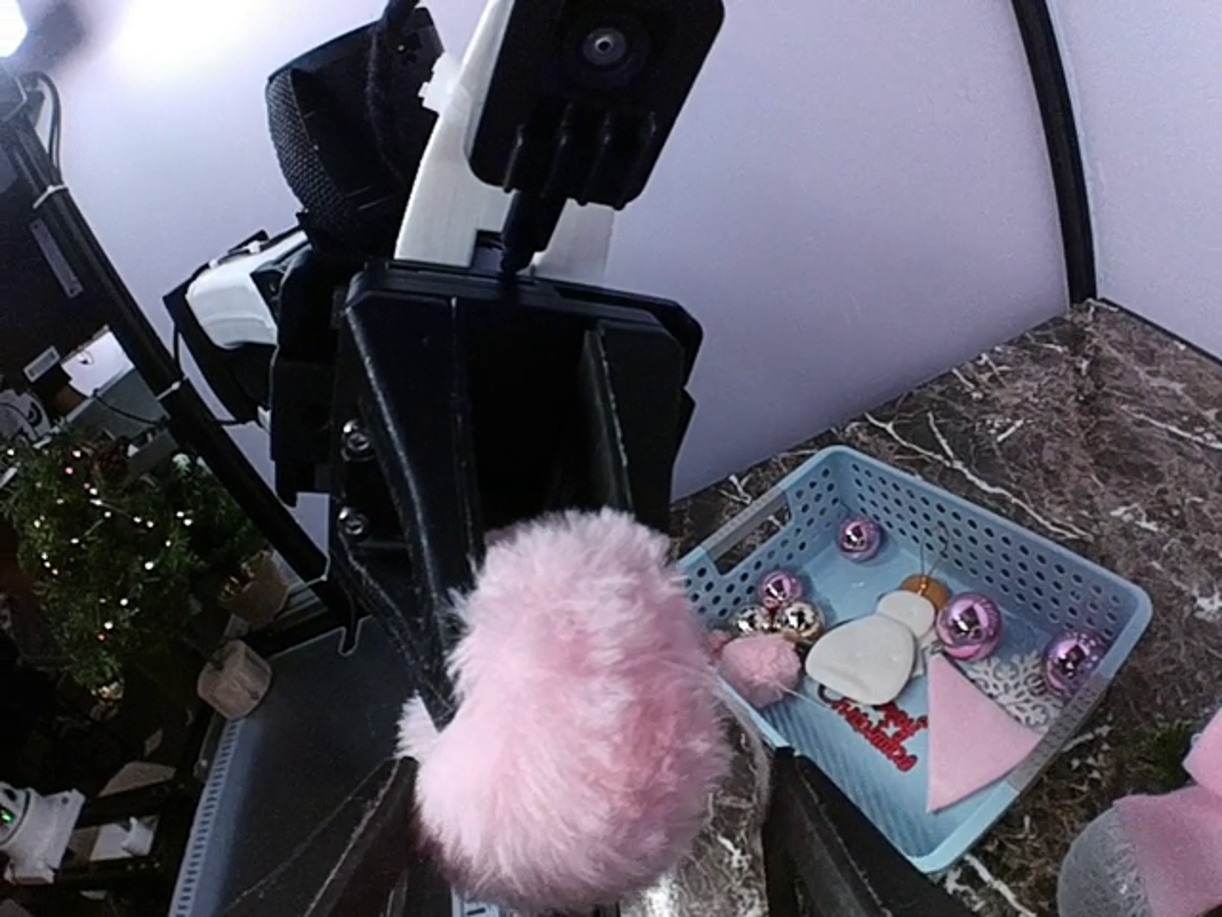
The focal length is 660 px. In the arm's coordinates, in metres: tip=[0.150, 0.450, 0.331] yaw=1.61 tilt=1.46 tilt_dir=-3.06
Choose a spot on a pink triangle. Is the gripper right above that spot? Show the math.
Pink triangle: pixel (978, 736)
Going straight down, the gripper lands at: (595, 791)
Gap right in the picture ~ 0.130 m
Gap up in the picture ~ 0.140 m
Picture right, in the arm's axes = (cos(yaw), sin(yaw)) = (cos(1.61), sin(1.61)) = (-0.039, 0.999)
Picture up, in the arm's axes = (-sin(yaw), cos(yaw)) = (-0.999, -0.039)
Move = gap right * picture right + gap up * picture up = 0.130 * (-0.039, 0.999) + 0.140 * (-0.999, -0.039) = (-0.145, 0.124) m
Goal = tip + move = (0.150, 0.450) + (-0.145, 0.124) = (0.005, 0.574) m
Distance to move = sqrt((-0.145)**2 + 0.124**2) = 0.191 m
Lined up (within 0.02 m)? 0.191 >= 0.02, so no
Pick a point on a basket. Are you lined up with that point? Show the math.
Basket: pixel (1016, 556)
Going straight down, the gripper lands at: (595, 791)
Gap right in the picture ~ 0.195 m
Gap up in the picture ~ 0.226 m
Picture right, in the arm's axes = (cos(yaw), sin(yaw)) = (cos(1.61), sin(1.61)) = (-0.039, 0.999)
Picture up, in the arm's axes = (-sin(yaw), cos(yaw)) = (-0.999, -0.039)
Move = gap right * picture right + gap up * picture up = 0.195 * (-0.039, 0.999) + 0.226 * (-0.999, -0.039) = (-0.233, 0.186) m
Goal = tip + move = (0.150, 0.450) + (-0.233, 0.186) = (-0.083, 0.636) m
Distance to move = sqrt((-0.233)**2 + 0.186**2) = 0.298 m
Lined up (within 0.02 m)? 0.298 >= 0.02, so no
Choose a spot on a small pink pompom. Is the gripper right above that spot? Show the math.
Small pink pompom: pixel (760, 667)
Going straight down, the gripper lands at: (595, 791)
Gap right in the picture ~ 0.006 m
Gap up in the picture ~ 0.233 m
Picture right, in the arm's axes = (cos(yaw), sin(yaw)) = (cos(1.61), sin(1.61)) = (-0.039, 0.999)
Picture up, in the arm's axes = (-sin(yaw), cos(yaw)) = (-0.999, -0.039)
Move = gap right * picture right + gap up * picture up = 0.006 * (-0.039, 0.999) + 0.233 * (-0.999, -0.039) = (-0.233, -0.003) m
Goal = tip + move = (0.150, 0.450) + (-0.233, -0.003) = (-0.083, 0.447) m
Distance to move = sqrt((-0.233)**2 + (-0.003)**2) = 0.233 m
Lined up (within 0.02 m)? 0.233 >= 0.02, so no
